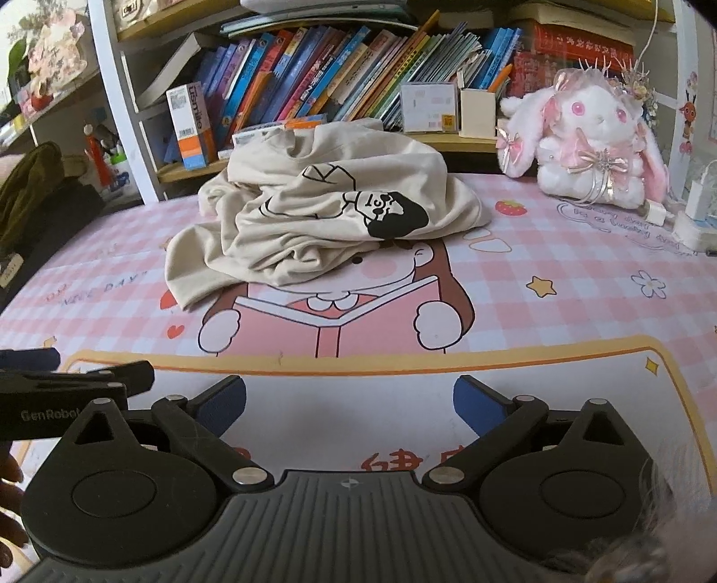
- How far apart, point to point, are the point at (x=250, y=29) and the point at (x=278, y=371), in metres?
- roughly 0.490 m
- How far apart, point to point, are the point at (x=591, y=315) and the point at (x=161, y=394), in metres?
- roughly 0.310 m
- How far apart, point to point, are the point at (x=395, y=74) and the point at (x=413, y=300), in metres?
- roughly 0.390 m
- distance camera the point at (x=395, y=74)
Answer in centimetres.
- roughly 42.4 cm
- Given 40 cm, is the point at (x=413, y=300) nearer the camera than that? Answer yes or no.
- yes
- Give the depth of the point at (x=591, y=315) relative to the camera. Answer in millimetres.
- roughly 203 mm
